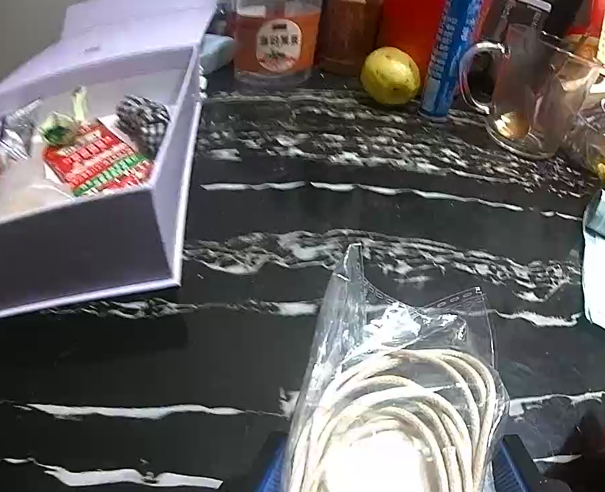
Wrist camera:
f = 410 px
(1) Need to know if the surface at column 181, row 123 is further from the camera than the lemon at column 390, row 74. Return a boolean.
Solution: false
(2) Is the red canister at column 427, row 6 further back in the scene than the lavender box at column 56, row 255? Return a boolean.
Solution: true
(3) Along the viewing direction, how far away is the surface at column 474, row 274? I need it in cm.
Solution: Roughly 21.4 cm from the viewpoint.
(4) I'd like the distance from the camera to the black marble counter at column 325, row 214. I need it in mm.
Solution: Maybe 245 mm.
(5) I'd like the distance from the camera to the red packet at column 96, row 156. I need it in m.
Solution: Around 0.271 m.
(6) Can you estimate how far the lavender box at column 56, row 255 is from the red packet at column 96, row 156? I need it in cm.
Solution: Just about 12.5 cm.
